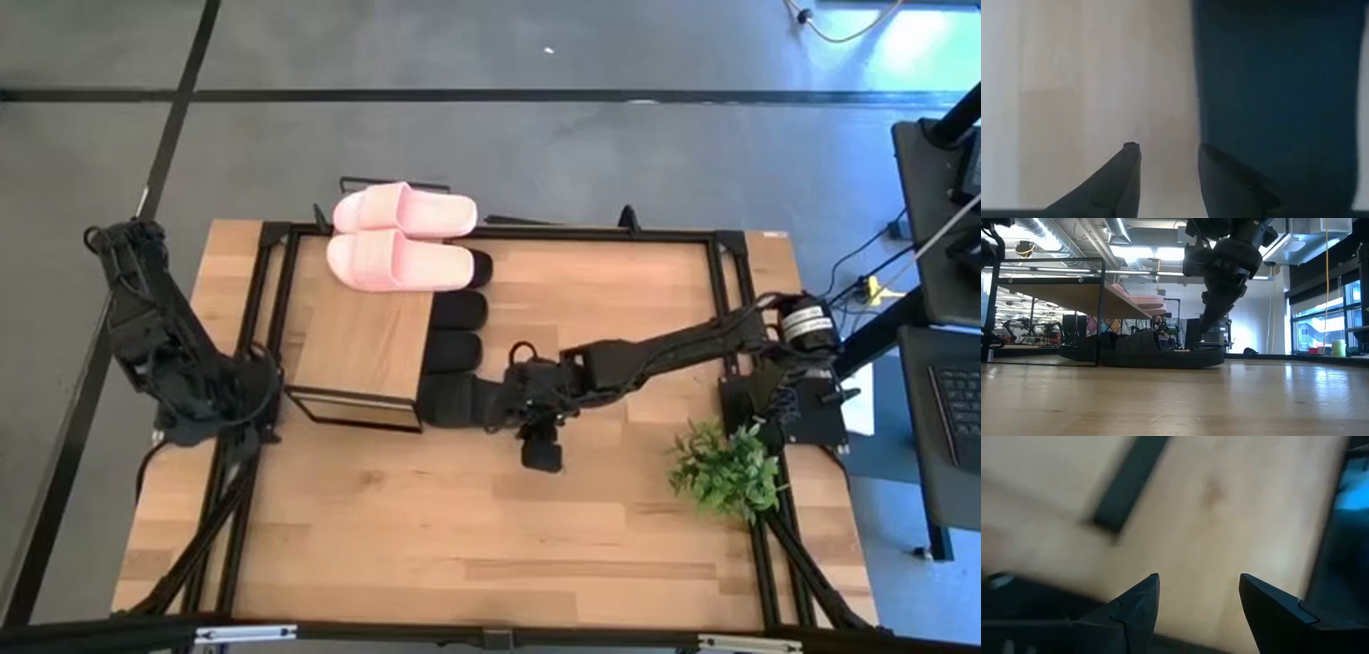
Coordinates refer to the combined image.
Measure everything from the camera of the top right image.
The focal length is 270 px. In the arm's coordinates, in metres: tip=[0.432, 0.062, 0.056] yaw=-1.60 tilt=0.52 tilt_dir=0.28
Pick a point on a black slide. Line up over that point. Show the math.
Black slide: at (1280, 73)
Spot straight below the gripper: (1180, 156)
Gap right in the picture ≈ 0.061 m
Gap up in the picture ≈ 0.050 m
Picture right, in the arm's axes = (cos(yaw), sin(yaw)) = (cos(-1.60), sin(-1.60)) = (-0.029, -1.000)
Picture up, in the arm's axes = (-sin(yaw), cos(yaw)) = (1.000, -0.029)
Move = gap right * picture right + gap up * picture up = 0.061 * (-0.029, -1.000) + 0.050 * (1.000, -0.029) = (0.048, -0.062) m
Target = tip + move = (0.432, 0.062) + (0.048, -0.062) = (0.480, 0.000) m
Distance to move = sqrt(0.048^2 + (-0.062)^2) = 0.078 m
Lined up already (within 0.02 m)? 0.078 >= 0.02, so no
